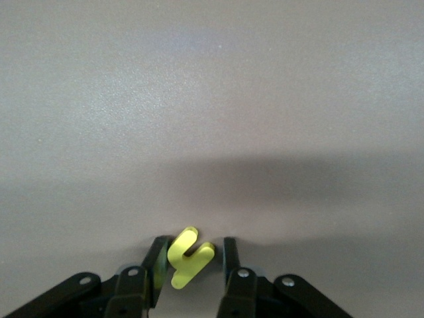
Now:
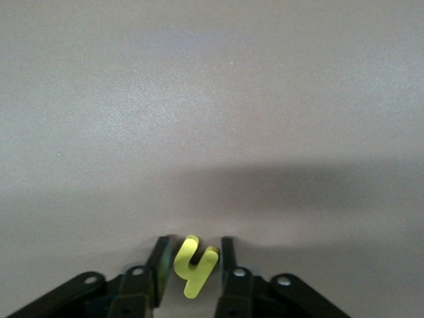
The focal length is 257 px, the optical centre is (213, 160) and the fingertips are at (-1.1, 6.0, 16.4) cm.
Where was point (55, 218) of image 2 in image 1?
[37, 206]
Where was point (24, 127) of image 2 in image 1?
[1, 111]
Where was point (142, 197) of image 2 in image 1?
[128, 185]
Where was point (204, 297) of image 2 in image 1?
[199, 294]
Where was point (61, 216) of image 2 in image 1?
[44, 204]
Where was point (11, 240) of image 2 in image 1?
out of view
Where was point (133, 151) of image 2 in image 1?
[118, 137]
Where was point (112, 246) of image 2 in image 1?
[103, 242]
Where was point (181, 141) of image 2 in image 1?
[168, 127]
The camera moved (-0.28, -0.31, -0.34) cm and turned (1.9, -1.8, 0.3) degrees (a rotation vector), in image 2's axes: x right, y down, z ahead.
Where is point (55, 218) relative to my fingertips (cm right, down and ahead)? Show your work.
Match in image 1: (37, 206)
Lens distortion: small
Without the rotation = (37, 206) rotated by (-1.9, 1.8, -0.3) degrees = (48, 215)
Parallax in x = 48 - 55 = -7 px, too small to triangulate
Depth by eye ≈ 16.6 cm
Right of the camera = (x - centre x) * depth / focal length = (55 - 213) * 16.6 / 257 = -10.2 cm
Down from the camera = (y - centre y) * depth / focal length = (218 - 160) * 16.6 / 257 = 3.7 cm
Offset = (right, down, depth) - fingertips = (-10.2, 3.7, 16.6) - (-1.1, 6.0, 16.4) = (-9.1, -2.3, 0.2) cm
Between the fingers? no
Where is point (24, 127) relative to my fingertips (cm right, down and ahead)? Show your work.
Match in image 1: (1, 111)
Lens distortion: small
Without the rotation = (1, 111) rotated by (-1.9, 1.8, -0.3) degrees = (15, 122)
Parallax in x = 15 - 24 = -9 px, too small to triangulate
Depth by eye ≈ 16.5 cm
Right of the camera ≈ -12.3 cm
Down from the camera ≈ -2.1 cm
Offset = (right, down, depth) - fingertips = (-12.3, -2.1, 16.5) - (-1.1, 6.0, 16.4) = (-11.2, -8.1, 0.1) cm
Between the fingers? no
